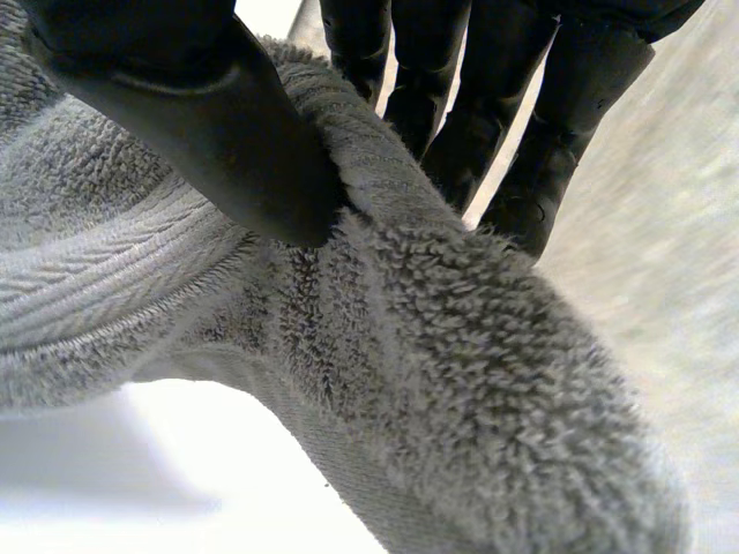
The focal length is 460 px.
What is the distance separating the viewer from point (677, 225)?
1.578 feet

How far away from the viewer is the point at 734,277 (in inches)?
17.83

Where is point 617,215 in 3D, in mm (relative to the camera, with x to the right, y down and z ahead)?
(286, -66, 513)

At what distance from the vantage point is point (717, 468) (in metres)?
0.460

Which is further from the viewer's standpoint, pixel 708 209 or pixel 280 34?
pixel 280 34

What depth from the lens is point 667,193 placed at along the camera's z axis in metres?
0.486

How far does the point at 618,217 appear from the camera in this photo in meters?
0.513

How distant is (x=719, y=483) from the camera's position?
460 millimetres

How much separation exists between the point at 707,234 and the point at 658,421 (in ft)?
0.674

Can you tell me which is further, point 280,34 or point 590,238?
point 280,34

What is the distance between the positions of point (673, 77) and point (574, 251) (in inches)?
8.19

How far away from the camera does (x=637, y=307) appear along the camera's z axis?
0.501 m

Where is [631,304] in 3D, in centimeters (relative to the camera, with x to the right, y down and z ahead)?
(29.7, 3.5, 50.6)

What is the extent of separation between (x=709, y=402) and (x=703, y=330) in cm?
7.4

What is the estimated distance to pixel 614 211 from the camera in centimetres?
51.5

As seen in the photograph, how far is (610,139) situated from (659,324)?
0.216m

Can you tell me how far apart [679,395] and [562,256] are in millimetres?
190

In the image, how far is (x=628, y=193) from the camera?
1.661 feet

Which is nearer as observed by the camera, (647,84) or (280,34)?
(647,84)

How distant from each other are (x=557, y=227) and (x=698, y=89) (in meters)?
0.196

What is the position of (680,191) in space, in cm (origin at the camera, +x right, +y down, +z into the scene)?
(33.5, -8.7, 47.9)
